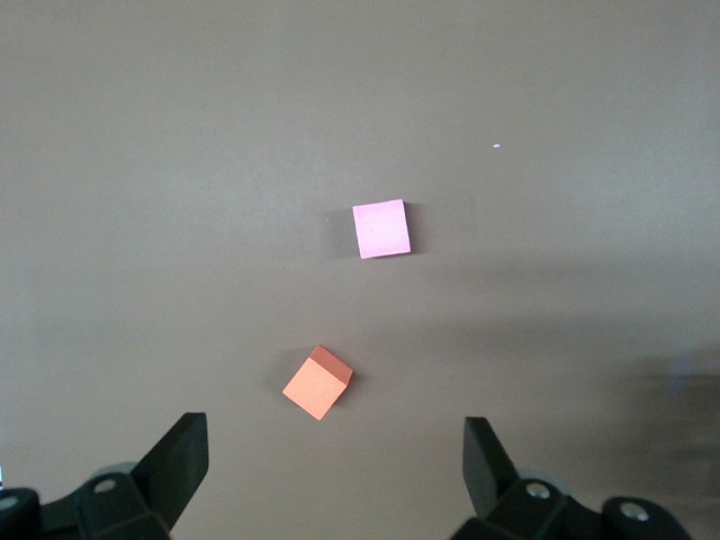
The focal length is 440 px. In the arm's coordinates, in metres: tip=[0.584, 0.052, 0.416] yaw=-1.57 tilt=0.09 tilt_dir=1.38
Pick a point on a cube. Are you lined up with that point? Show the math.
Cube: pixel (380, 225)
Going straight down, the gripper lands at: (385, 299)
Offset right in the image ~ -0.002 m
Offset up in the image ~ 0.095 m
Image right, in the arm's axes = (cos(yaw), sin(yaw)) = (cos(-1.57), sin(-1.57)) = (0.001, -1.000)
Image up, in the arm's axes = (-sin(yaw), cos(yaw)) = (1.000, 0.001)
Move = offset right * image right + offset up * image up = -0.002 * (0.001, -1.000) + 0.095 * (1.000, 0.001) = (0.095, 0.002) m
Target = tip + move = (0.584, 0.052) + (0.095, 0.002) = (0.679, 0.054) m
Length of the move = sqrt(0.095**2 + 0.002**2) = 0.095 m
Lined up (within 0.02 m)? 0.095 >= 0.02, so no
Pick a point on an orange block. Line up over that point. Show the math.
Orange block: pixel (318, 383)
Going straight down, the gripper lands at: (385, 299)
Offset right in the image ~ -0.082 m
Offset up in the image ~ -0.098 m
Image right, in the arm's axes = (cos(yaw), sin(yaw)) = (cos(-1.57), sin(-1.57)) = (0.001, -1.000)
Image up, in the arm's axes = (-sin(yaw), cos(yaw)) = (1.000, 0.001)
Move = offset right * image right + offset up * image up = -0.082 * (0.001, -1.000) + (-0.098) * (1.000, 0.001) = (-0.098, 0.082) m
Target = tip + move = (0.584, 0.052) + (-0.098, 0.082) = (0.486, 0.134) m
Length of the move = sqrt((-0.098)**2 + 0.082**2) = 0.128 m
Already lined up (within 0.02 m)? 0.128 >= 0.02, so no
